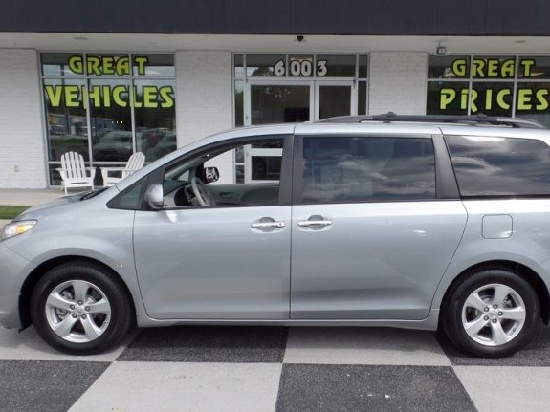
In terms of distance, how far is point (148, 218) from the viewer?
3964mm

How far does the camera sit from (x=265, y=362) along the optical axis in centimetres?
394

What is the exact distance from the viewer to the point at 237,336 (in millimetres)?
4439

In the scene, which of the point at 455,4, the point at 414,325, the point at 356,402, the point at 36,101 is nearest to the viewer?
the point at 356,402

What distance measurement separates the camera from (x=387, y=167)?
13.0 feet

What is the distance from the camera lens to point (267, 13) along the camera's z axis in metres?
9.91

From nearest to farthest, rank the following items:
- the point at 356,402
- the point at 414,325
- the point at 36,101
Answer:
the point at 356,402
the point at 414,325
the point at 36,101

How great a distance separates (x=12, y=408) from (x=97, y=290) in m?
0.97

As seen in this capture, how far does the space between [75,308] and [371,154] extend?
2.58 meters

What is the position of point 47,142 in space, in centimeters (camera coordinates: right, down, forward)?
(-565, -156, 1321)

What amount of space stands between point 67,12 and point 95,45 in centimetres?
211

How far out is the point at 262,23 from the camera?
9.94m

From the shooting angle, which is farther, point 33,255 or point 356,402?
point 33,255

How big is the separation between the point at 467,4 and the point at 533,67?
3.79m

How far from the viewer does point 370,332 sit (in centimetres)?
453

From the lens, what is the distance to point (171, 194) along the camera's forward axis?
432 cm

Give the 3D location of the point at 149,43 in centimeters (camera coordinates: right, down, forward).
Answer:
(-276, -360, 1168)

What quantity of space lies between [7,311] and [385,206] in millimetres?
3006

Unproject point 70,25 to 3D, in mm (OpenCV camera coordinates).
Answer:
(-3900, -3453, 10176)

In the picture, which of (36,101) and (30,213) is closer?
(30,213)

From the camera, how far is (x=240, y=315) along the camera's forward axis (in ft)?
13.1

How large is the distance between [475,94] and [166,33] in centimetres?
741

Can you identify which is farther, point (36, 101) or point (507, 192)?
point (36, 101)
